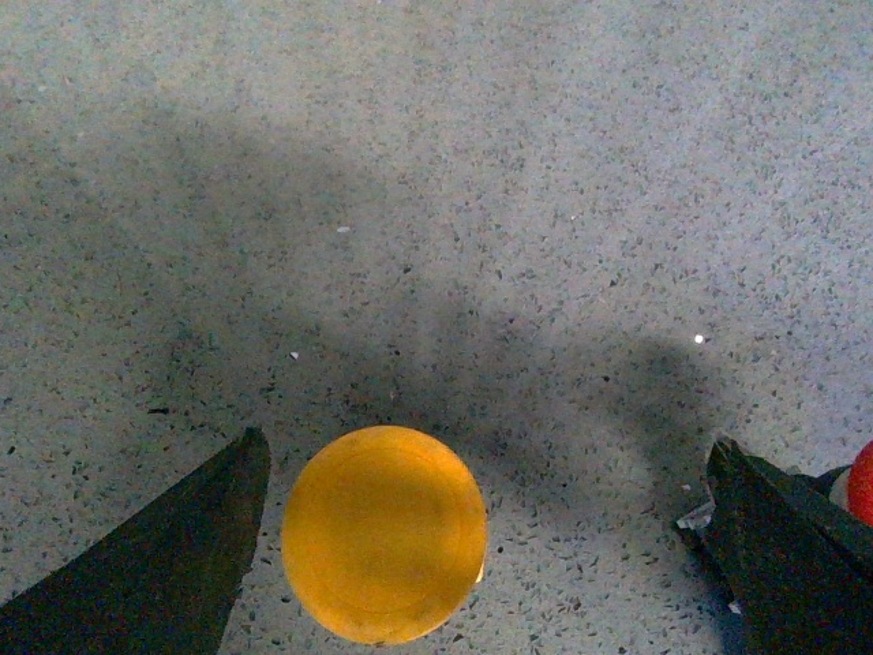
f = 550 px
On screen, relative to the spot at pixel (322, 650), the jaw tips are higher.
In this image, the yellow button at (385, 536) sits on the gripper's left.
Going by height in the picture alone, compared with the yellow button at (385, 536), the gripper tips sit higher.
